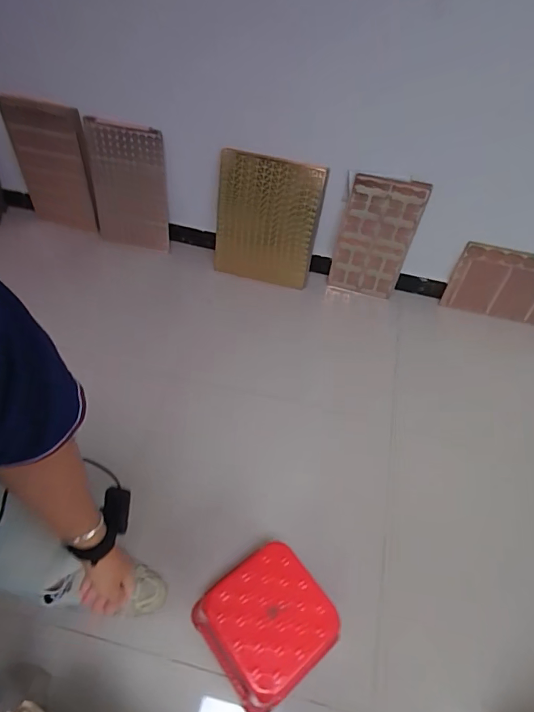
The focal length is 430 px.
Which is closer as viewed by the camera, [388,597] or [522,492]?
[388,597]

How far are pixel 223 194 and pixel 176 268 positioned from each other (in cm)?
38.2

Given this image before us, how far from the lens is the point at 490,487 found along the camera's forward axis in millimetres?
1782

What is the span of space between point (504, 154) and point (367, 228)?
51.3 centimetres

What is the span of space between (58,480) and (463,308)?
1723mm

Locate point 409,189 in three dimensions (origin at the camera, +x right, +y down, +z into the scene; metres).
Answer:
(0.496, -0.579, 1.488)

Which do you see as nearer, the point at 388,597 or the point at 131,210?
the point at 388,597

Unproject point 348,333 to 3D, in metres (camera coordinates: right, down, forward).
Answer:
(0.372, -0.102, 1.954)

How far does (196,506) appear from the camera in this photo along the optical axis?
1662 mm

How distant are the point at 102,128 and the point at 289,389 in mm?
1190

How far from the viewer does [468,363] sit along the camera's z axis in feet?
6.113

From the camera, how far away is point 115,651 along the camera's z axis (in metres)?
1.042

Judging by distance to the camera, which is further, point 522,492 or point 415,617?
point 522,492

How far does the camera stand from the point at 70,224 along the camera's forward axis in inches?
73.04

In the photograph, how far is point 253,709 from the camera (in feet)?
3.256

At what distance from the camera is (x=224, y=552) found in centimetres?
157.1

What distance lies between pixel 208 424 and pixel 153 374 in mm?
299

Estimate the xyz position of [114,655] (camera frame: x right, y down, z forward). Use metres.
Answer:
(-0.370, 0.726, 1.037)

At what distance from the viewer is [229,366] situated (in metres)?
1.710

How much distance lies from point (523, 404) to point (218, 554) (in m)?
1.425

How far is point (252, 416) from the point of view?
67.57 inches
